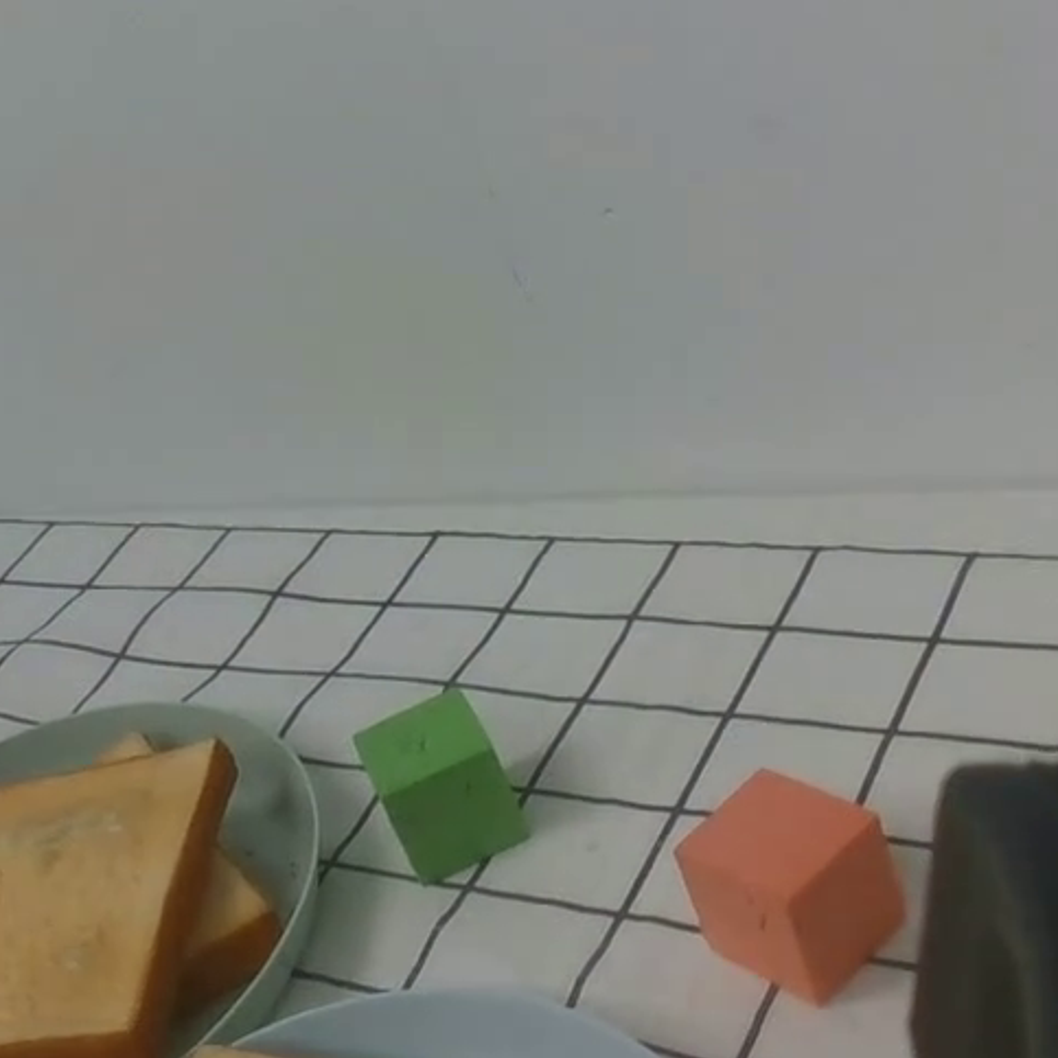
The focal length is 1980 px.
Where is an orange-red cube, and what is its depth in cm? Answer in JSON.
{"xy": [787, 888], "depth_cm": 47.0}
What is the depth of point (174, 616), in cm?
74.1
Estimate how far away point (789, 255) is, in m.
0.61
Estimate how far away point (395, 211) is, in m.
0.67
